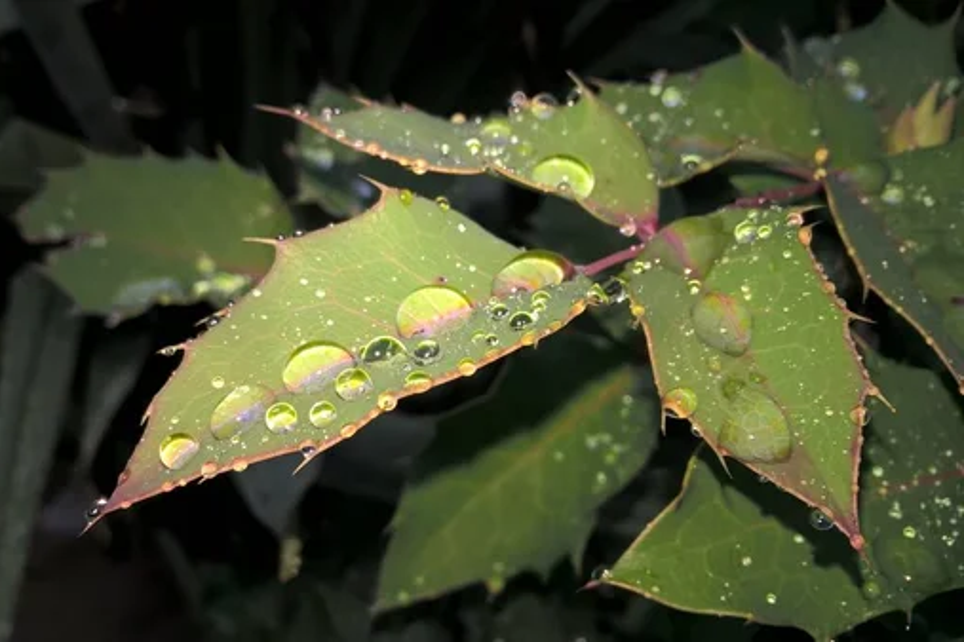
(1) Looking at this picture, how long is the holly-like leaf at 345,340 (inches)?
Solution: 1.7 inches
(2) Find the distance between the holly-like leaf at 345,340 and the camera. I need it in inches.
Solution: 5.2 inches
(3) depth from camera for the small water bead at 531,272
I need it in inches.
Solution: 5.7 inches
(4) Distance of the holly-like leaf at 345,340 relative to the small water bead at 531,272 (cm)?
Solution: 2.1 centimetres
